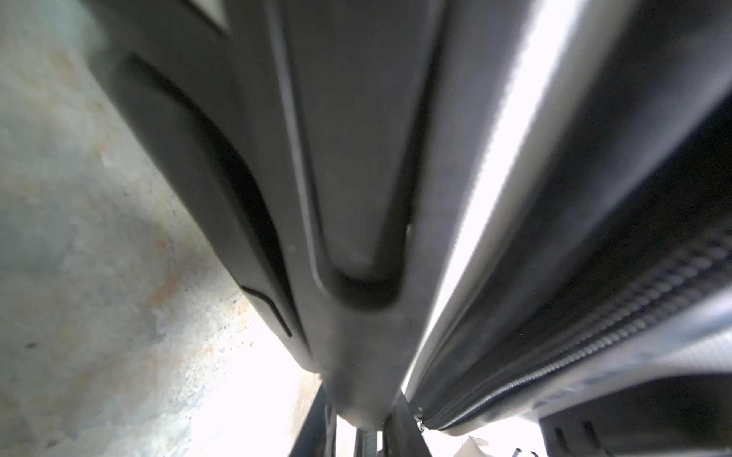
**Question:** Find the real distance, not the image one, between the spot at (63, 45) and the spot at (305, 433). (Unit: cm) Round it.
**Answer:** Just about 9 cm.

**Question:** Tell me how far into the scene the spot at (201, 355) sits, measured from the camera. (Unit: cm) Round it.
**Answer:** The spot at (201, 355) sits about 10 cm away.

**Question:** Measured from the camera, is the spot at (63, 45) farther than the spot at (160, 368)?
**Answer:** Nope.

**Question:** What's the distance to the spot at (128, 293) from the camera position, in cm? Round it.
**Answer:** Roughly 7 cm from the viewpoint.

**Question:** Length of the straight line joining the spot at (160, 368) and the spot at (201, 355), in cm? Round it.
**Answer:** Estimated: 2 cm.

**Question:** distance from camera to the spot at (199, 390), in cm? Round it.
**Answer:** Roughly 10 cm.

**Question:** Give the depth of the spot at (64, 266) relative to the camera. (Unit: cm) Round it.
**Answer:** The camera is 6 cm from the spot at (64, 266).

